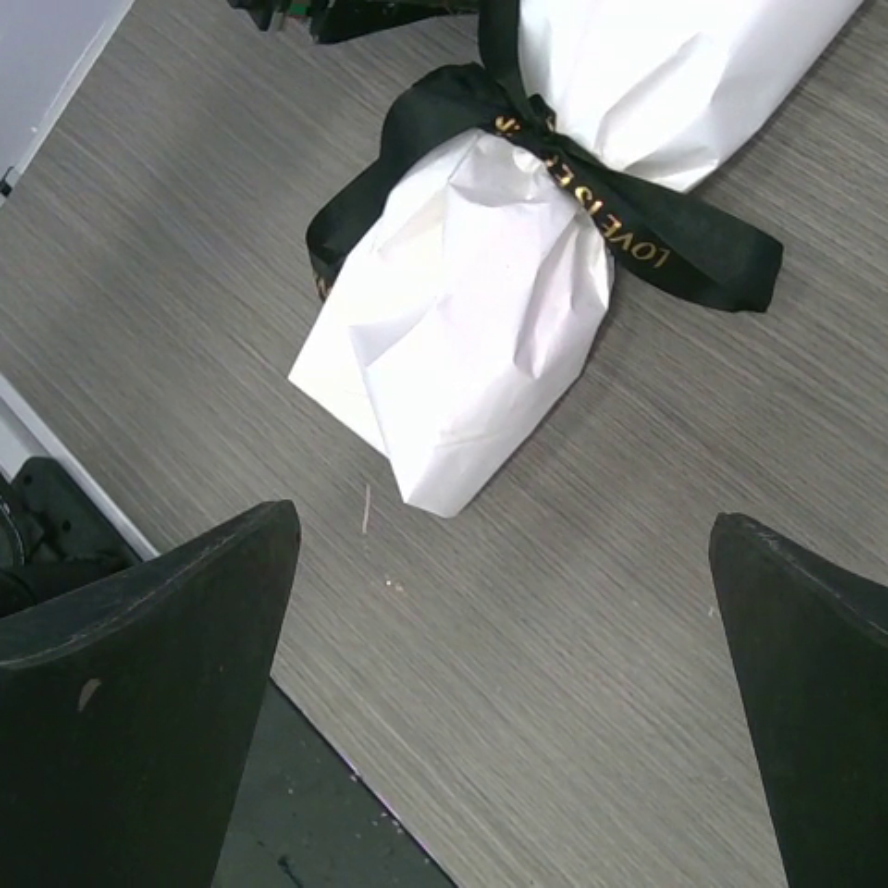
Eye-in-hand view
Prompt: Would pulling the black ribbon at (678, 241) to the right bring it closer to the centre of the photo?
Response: no

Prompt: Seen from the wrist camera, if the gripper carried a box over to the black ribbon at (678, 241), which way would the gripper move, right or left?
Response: right

